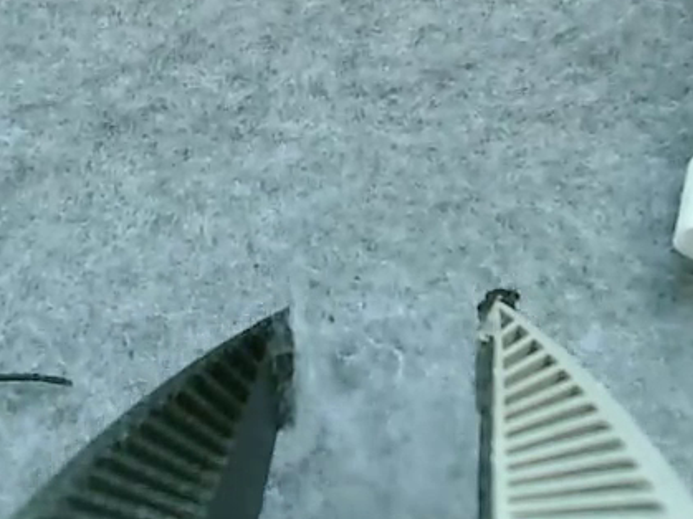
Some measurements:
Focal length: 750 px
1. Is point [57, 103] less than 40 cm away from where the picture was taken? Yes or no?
Yes.
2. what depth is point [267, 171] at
16.3 cm, roughly.
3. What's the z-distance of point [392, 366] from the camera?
Roughly 14.9 cm from the viewpoint.
